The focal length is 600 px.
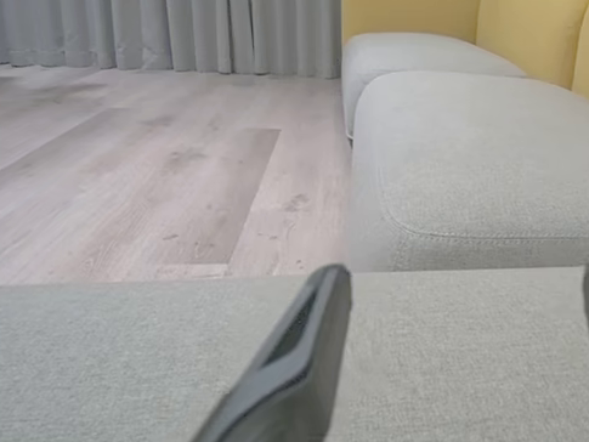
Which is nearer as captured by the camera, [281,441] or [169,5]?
[281,441]

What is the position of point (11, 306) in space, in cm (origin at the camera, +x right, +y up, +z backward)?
(-17.3, -5.5, -43.1)

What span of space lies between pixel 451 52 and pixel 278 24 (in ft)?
5.947

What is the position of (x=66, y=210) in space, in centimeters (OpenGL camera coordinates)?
(-53.2, 2.4, -162.8)

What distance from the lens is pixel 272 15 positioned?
3574mm

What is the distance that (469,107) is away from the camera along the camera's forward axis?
3.458ft

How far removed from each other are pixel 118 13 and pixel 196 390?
365.4 cm

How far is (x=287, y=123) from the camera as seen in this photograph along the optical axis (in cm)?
253.8

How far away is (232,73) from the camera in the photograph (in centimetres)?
364.2

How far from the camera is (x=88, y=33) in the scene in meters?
3.690

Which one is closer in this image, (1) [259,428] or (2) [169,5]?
(1) [259,428]

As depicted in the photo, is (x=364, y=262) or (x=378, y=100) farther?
(x=378, y=100)

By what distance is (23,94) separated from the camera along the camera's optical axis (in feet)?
9.776

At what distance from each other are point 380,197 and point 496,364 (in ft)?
1.432

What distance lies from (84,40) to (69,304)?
3.580 m

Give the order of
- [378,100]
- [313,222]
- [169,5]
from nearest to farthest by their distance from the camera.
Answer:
[378,100] < [313,222] < [169,5]

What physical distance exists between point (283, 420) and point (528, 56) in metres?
2.031

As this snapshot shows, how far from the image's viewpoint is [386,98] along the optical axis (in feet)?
4.002

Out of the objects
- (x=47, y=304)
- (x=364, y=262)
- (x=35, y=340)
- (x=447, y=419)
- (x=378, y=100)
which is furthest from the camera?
(x=378, y=100)

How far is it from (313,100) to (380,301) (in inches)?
105.72

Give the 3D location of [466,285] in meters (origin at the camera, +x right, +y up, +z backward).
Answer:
(0.120, -0.046, -0.408)

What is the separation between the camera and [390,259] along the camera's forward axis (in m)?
0.628

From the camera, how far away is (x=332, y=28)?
3576mm
